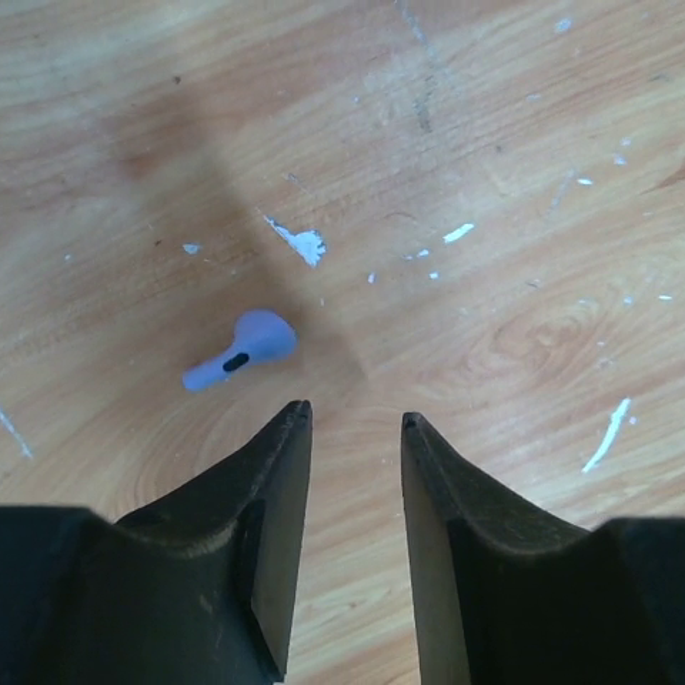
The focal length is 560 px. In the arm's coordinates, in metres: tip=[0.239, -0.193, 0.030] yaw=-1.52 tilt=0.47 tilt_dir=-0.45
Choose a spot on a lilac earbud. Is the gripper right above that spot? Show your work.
Lilac earbud: at (264, 336)
Going straight down, the gripper lands at: (337, 381)
Gap right in the image: about -0.020 m
Gap up in the image: about 0.020 m
Image right, in the arm's axes = (cos(yaw), sin(yaw)) = (cos(-1.52), sin(-1.52)) = (0.051, -0.999)
Image up, in the arm's axes = (-sin(yaw), cos(yaw)) = (0.999, 0.051)
Move = gap right * image right + gap up * image up = -0.020 * (0.051, -0.999) + 0.020 * (0.999, 0.051) = (0.019, 0.021) m
Goal = tip + move = (0.239, -0.193) + (0.019, 0.021) = (0.258, -0.172) m
Distance to move = sqrt(0.019^2 + 0.021^2) = 0.028 m
Lined up (within 0.02 m)? 0.028 >= 0.02, so no
